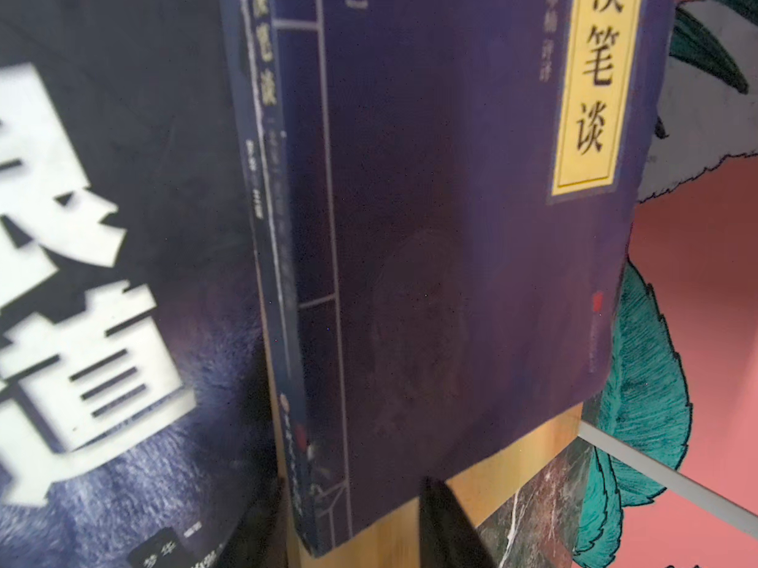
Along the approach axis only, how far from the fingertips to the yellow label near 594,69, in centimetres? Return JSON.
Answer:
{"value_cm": 6.7}
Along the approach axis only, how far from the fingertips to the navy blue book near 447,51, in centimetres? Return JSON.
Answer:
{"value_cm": 4.0}
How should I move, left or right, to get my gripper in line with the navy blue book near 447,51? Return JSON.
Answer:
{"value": "right"}
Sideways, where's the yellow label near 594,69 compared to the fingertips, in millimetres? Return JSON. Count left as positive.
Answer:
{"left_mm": -72}
